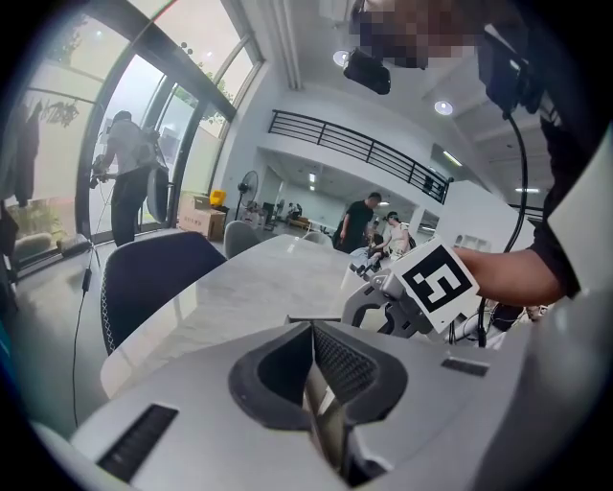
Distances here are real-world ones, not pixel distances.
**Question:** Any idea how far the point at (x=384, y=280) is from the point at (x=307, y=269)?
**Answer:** 0.433 m

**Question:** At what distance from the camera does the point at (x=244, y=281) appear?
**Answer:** 0.357 m

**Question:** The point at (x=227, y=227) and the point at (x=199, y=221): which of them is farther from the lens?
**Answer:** the point at (x=199, y=221)

